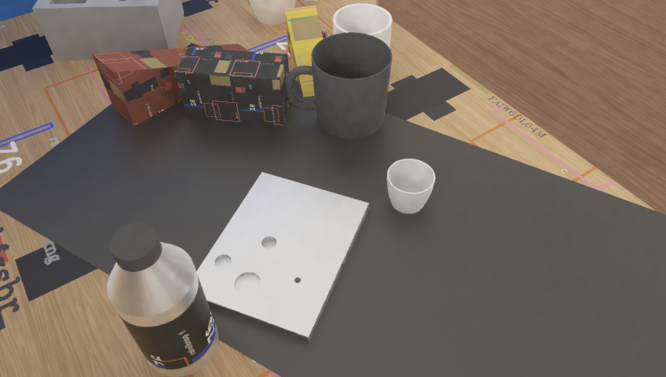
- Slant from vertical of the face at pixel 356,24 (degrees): 1
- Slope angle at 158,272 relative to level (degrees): 59
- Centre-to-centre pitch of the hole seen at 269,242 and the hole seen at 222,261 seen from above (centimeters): 4.6
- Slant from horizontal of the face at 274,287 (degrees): 0
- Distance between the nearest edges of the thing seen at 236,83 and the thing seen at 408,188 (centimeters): 15.3
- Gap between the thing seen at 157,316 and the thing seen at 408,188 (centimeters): 20.3
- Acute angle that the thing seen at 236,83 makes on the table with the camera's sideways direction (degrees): 7
